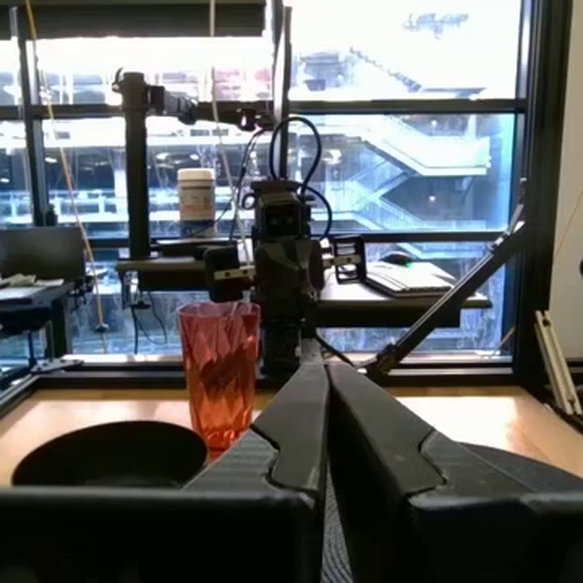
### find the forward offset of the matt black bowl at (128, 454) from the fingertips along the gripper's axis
32.7 centimeters

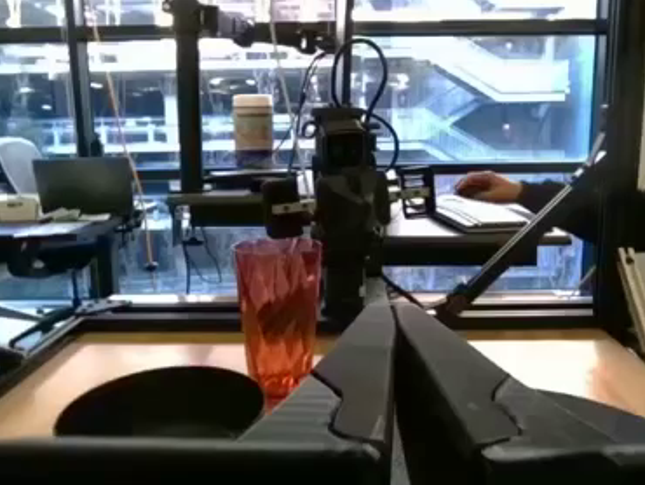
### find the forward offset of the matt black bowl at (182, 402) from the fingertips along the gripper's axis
32.8 centimeters

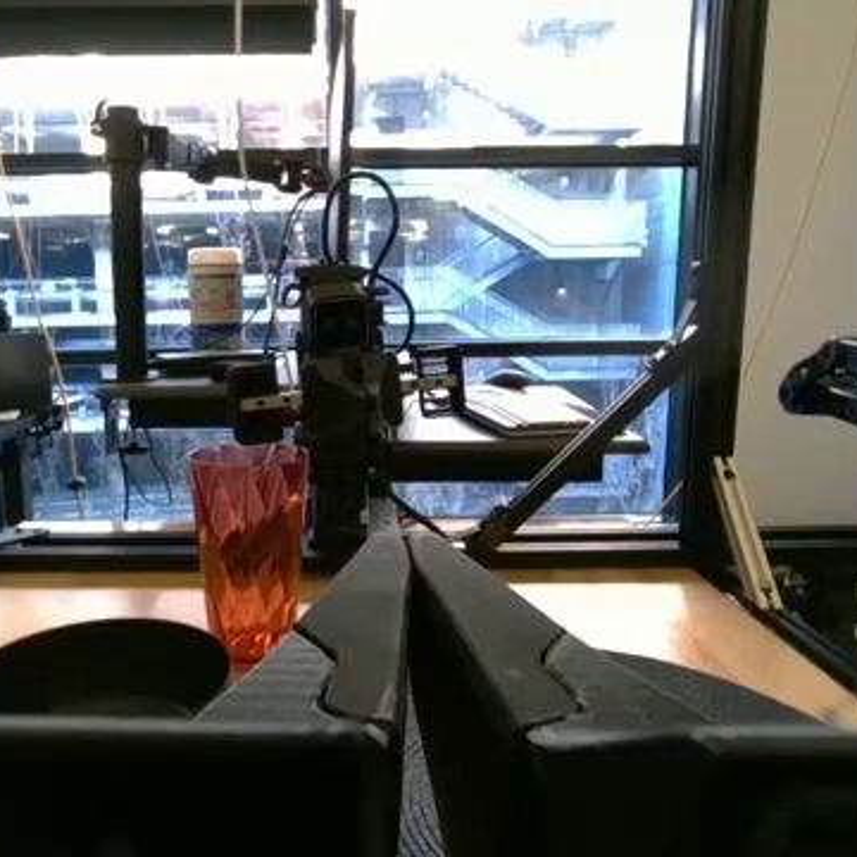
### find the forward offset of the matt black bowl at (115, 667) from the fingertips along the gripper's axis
32.8 centimeters

